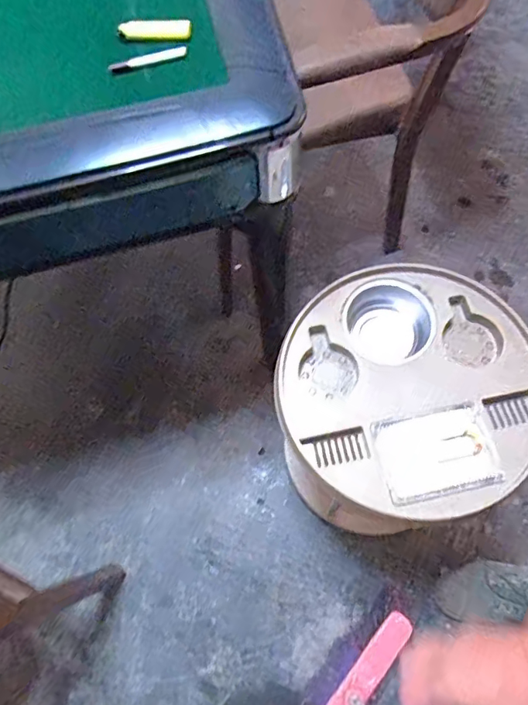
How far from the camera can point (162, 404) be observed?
4.136 ft

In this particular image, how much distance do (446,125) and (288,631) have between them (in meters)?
1.464

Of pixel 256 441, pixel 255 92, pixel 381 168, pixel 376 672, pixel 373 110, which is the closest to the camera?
pixel 255 92

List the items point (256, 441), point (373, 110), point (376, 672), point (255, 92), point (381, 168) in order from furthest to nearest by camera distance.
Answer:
point (381, 168)
point (256, 441)
point (373, 110)
point (376, 672)
point (255, 92)

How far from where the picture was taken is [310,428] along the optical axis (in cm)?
67.9

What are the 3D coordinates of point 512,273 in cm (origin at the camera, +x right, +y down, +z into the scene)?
(66.9, -21.1, 133.1)

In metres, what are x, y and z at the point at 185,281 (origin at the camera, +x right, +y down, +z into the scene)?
(-0.200, -0.180, 1.261)

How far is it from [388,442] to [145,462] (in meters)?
0.684

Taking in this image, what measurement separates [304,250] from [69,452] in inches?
31.05

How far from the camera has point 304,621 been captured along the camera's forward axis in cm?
103.1

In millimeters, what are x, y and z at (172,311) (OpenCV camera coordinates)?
(-236, -107, 1275)

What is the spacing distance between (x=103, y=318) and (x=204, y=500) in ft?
1.670

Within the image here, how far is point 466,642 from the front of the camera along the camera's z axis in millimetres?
434

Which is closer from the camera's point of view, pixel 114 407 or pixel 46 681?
pixel 46 681

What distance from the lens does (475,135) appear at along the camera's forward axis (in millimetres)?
1515

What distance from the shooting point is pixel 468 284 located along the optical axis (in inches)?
29.18

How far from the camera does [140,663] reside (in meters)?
1.012

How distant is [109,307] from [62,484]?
1.434 feet

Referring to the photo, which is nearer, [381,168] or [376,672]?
[376,672]

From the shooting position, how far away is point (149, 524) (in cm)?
111.9

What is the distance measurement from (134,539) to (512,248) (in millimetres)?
1224

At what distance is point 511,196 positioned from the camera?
142.4 cm
